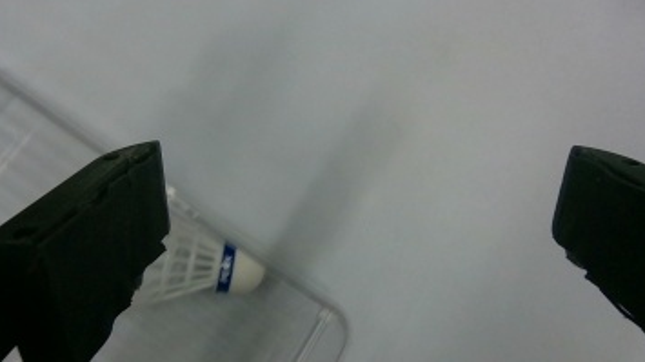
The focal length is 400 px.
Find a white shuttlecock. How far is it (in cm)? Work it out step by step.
Location: (202, 264)
Endpoints: (193, 219), (200, 289)
Size in the image = √((200 - 193)² + (289 - 219)²) = 70 px
Actual size ≈ 3.8 cm
Depth = focal length × actual size / size in the image = 400 × 3.8 / 70 = 21.7 cm
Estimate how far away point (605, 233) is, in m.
0.074
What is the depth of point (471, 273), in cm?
22.0
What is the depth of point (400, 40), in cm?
25.3
